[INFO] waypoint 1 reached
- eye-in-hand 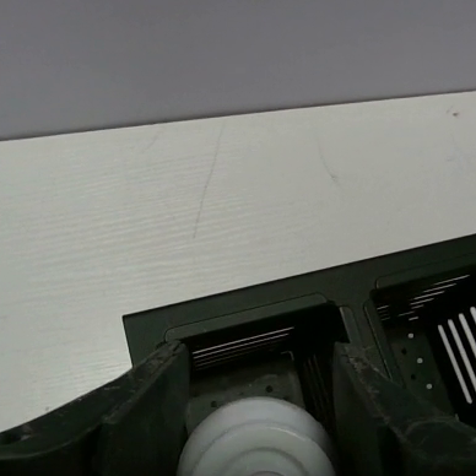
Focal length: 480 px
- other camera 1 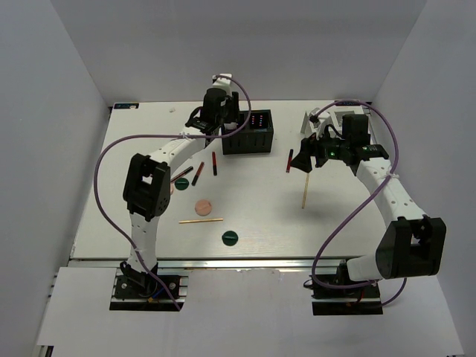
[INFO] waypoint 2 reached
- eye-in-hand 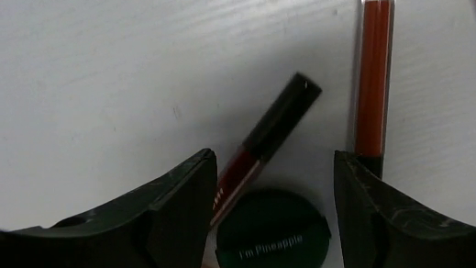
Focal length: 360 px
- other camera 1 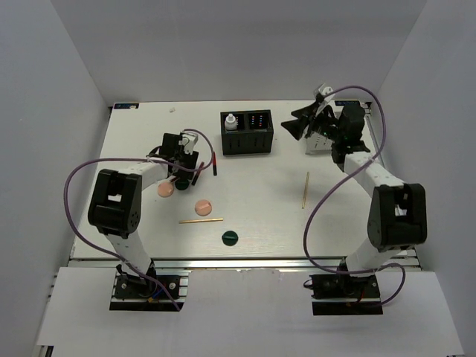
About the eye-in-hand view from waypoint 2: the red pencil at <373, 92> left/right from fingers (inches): right 1.6
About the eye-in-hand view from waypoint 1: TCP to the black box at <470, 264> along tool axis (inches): 2.8
